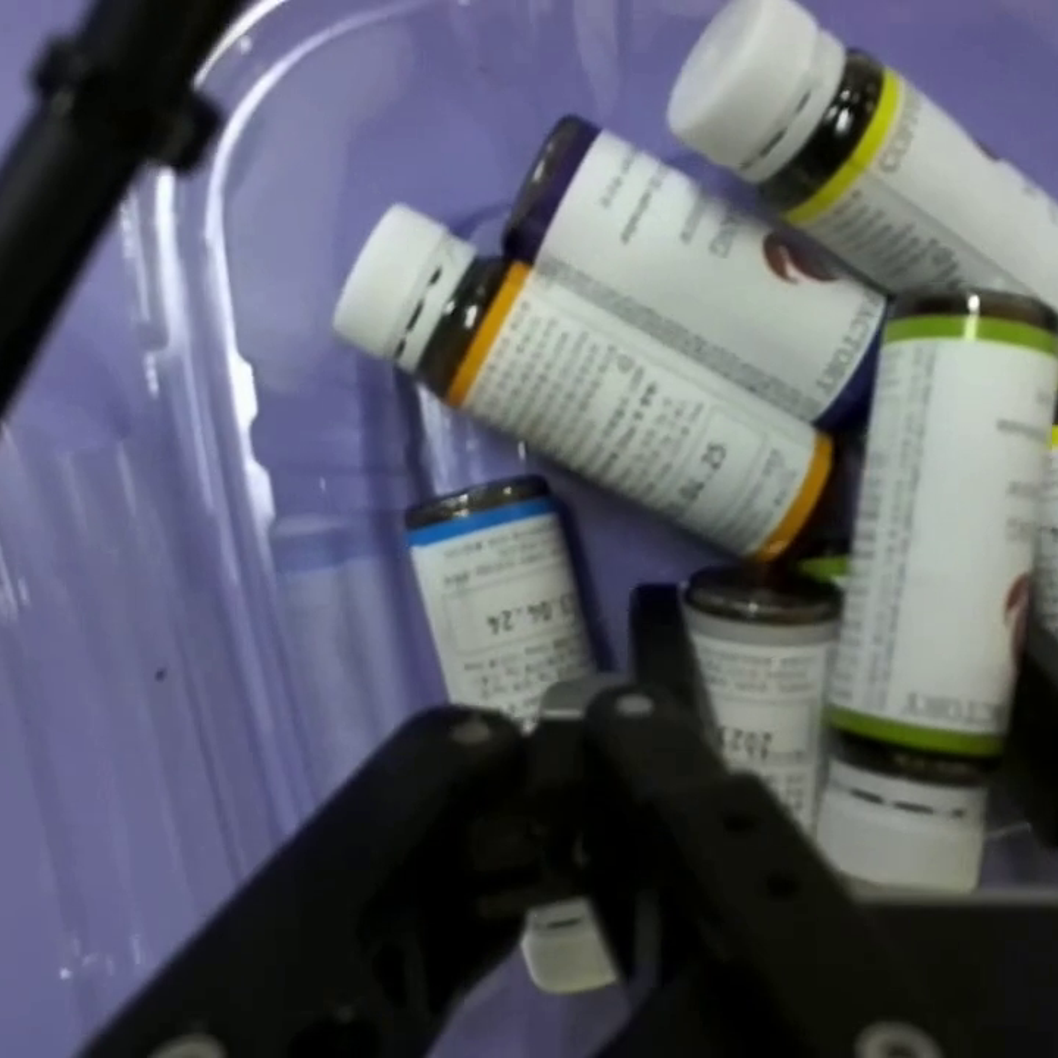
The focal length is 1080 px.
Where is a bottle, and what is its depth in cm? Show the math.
Position in the image: (795, 112)
Edges: (858, 270), (962, 130)
Apparent size = √((962 - 858)² + (270 - 130)²) = 174 px
Physical size ≈ 2.3 cm
Depth = focal length × physical size / apparent size = 1080 × 2.3 / 174 = 14.3 cm
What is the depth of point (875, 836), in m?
0.141
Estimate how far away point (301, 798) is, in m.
0.189
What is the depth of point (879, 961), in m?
0.077
